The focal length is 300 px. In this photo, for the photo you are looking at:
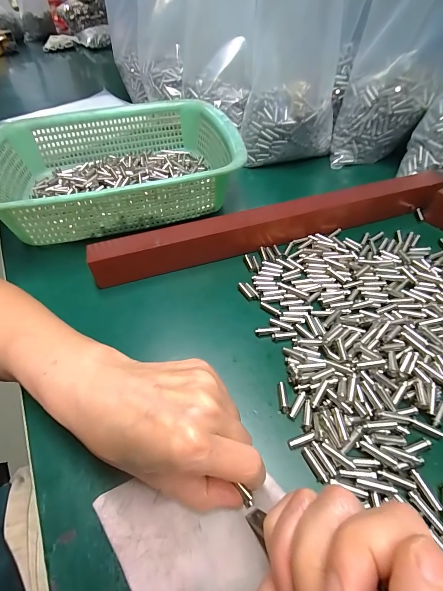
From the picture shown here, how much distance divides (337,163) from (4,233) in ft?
1.46

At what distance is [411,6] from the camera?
0.33 meters

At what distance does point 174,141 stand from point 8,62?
42.05 inches

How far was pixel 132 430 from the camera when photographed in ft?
0.49

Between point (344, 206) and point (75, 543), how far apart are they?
1.174 ft

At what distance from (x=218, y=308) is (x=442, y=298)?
0.20 m

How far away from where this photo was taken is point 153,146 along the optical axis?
458 millimetres

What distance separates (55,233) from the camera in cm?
31.4

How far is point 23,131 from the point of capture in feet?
1.26

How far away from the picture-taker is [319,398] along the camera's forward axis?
0.695ft

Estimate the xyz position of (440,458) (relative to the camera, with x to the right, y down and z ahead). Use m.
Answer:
(0.138, 0.103, 0.197)

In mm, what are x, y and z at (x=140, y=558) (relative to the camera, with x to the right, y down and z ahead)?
(-44, 142, 167)

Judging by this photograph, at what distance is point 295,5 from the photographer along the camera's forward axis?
35.2cm

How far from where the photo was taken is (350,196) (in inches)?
12.80

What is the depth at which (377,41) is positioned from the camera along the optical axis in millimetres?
373

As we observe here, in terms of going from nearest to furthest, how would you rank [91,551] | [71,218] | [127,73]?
[91,551], [71,218], [127,73]

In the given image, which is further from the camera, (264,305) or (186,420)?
(264,305)

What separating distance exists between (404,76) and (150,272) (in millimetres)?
410

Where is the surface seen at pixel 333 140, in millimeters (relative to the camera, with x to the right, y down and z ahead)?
(172, -238, 455)

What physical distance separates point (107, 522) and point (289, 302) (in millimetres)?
205

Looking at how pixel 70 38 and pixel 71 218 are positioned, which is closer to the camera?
pixel 71 218

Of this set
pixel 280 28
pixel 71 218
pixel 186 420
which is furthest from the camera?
pixel 280 28

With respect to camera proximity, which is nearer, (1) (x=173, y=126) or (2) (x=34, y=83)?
(1) (x=173, y=126)
